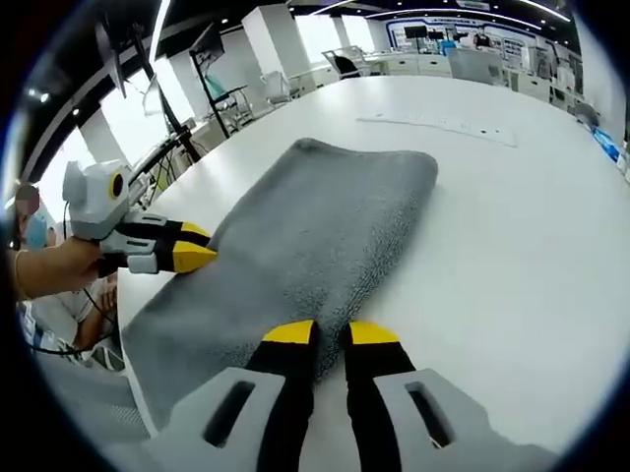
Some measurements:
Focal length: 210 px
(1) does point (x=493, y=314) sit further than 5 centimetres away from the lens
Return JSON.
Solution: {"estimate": true}
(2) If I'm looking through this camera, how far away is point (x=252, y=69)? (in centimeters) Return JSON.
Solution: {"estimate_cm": 334}
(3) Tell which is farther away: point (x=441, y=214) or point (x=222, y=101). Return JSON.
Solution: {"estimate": "point (x=222, y=101)"}
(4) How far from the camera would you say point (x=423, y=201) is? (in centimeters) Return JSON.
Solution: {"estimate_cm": 16}
